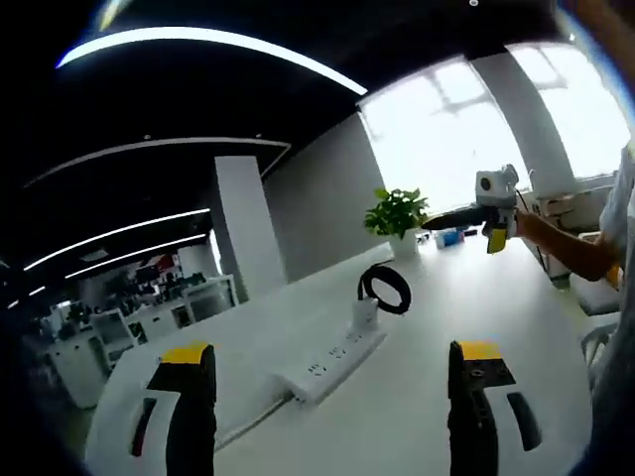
- What's the camera depth reading for the white power strip located at [331, 364]? I need it in cm.
= 26.2
- Say which is nearer to the lens: the white desk located at [446, 306] or the potted plant located at [397, 213].
= white desk
- I'd like to know the distance between the white desk located at [446, 306] and the potted plant located at [397, 213]. I need it in cm.
= 66.9
- Given 20 cm, is the white charger located at [365, 313] nearer the camera than that?
= nope
- how far away is the surface at [402, 337] from the camera in this shot
I need it in cm.
= 31.5
- Say the depth of the surface at [485, 261]. I need it in cm.
= 50.4
- Judge whether the surface at [495, 181] lies more than 13 cm away from the camera.
= yep
- If I'm looking through this camera, how far away is the surface at [316, 162]? I need it in cm.
= 285.0
